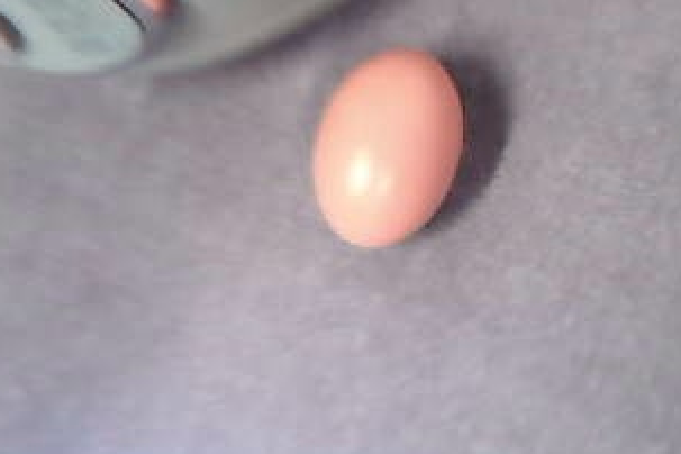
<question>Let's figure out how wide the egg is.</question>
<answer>4.3 cm</answer>
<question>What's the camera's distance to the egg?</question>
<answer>28.6 cm</answer>
